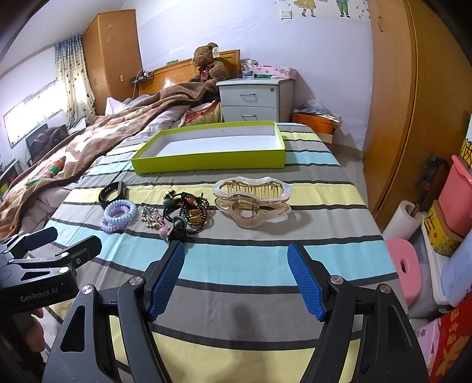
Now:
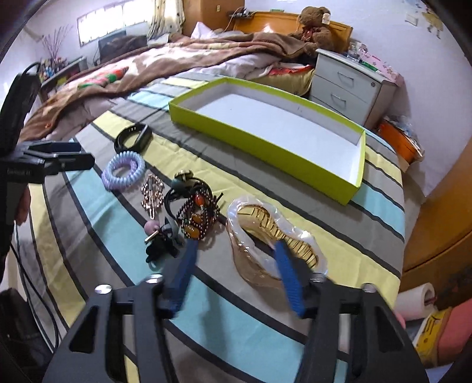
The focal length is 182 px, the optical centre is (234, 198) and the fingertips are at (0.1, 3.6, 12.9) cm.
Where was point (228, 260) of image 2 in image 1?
[229, 224]
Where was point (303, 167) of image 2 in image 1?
[244, 158]
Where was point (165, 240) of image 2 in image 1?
[180, 231]
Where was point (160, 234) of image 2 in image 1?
[175, 230]
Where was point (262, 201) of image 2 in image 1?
[230, 179]
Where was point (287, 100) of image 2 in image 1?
[212, 128]
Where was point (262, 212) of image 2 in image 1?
[233, 185]
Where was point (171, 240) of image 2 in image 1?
[185, 230]
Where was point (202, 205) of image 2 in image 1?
[194, 201]
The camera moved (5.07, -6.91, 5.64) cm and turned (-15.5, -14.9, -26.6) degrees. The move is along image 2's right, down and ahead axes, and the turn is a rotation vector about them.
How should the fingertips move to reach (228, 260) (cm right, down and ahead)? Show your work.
Match in image 1: (229, 224)
Lens distortion: small
Without the rotation = (229, 224) rotated by (15.5, 14.9, 26.6) degrees = (276, 182)
Shift in y = 182 - 260 = -78 px
Pixels from centre = 182 - 198 = -16 px
Depth = (focal length * move down - pixels from centre * move ahead) / shift = (182 * (-6.91) - (-16) * 5.64) / (-78) = (-1257.62 - (-90.24)) / (-78) = -1167.38 / (-78) = 15.0 cm
Right of the camera ≈ -0.5 cm
Down from the camera ≈ 5.3 cm
Offset = (right, down, depth) - fingertips = (-0.5, 5.3, 15.0) - (0.1, 3.6, 12.9) = (-0.6, 1.7, 2.1) cm
Would the fingertips close on that exact spot? no
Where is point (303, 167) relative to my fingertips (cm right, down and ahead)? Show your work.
Match in image 1: (244, 158)
Lens distortion: small
Without the rotation = (244, 158) rotated by (15.5, 14.9, 26.6) degrees = (328, 121)
Shift in y = 121 - 167 = -46 px
Pixels from centre = 121 - 198 = -77 px
Depth = (focal length * move down - pixels from centre * move ahead) / shift = (182 * (-6.91) - (-77) * 5.64) / (-46) = (-1257.62 - (-434.28)) / (-46) = -823.34 / (-46) = 17.9 cm
Right of the camera ≈ 7.3 cm
Down from the camera ≈ -3.2 cm
Offset = (right, down, depth) - fingertips = (7.3, -3.2, 17.9) - (0.1, 3.6, 12.9) = (7.2, -6.8, 5.0) cm
Would the fingertips close on that exact spot? no
